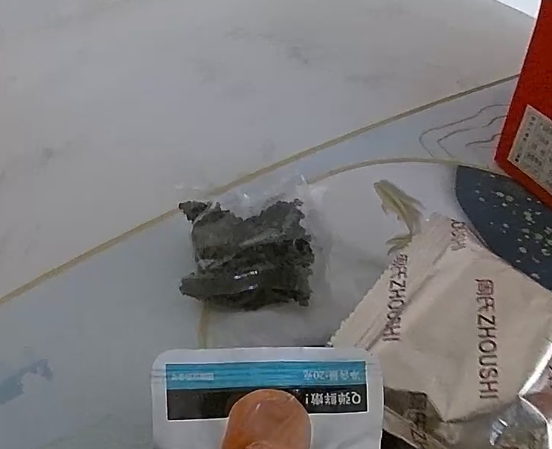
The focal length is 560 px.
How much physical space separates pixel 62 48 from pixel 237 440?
1.125 ft

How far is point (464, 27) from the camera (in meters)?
0.45

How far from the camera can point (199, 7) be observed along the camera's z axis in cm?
43.5

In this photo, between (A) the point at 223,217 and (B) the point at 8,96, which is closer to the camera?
(A) the point at 223,217

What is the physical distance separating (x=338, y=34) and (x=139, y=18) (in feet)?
0.51

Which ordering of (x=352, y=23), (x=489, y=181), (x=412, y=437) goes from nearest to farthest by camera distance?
(x=412, y=437) → (x=489, y=181) → (x=352, y=23)

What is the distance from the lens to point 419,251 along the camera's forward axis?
7.96 inches

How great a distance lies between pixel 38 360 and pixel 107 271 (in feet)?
0.15

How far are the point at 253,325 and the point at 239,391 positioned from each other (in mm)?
79

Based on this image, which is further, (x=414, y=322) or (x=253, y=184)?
(x=253, y=184)

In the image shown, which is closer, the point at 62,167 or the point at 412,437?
the point at 412,437

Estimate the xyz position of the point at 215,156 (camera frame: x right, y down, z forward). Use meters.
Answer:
(-0.030, -0.034, 0.276)

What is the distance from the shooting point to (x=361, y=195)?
0.860ft

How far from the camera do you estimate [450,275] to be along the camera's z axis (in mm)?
188

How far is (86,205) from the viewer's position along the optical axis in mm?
243

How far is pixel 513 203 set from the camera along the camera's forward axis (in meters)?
0.27

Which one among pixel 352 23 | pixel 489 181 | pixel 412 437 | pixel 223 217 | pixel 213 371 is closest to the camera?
pixel 213 371

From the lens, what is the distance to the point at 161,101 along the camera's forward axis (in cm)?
31.3

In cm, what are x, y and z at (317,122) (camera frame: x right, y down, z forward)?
(2.2, -5.7, 30.6)

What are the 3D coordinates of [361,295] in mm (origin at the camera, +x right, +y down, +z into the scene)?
(34, 27, 215)

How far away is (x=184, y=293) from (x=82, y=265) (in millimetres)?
49

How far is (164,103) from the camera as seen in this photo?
31.2cm

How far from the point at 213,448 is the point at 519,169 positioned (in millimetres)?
236
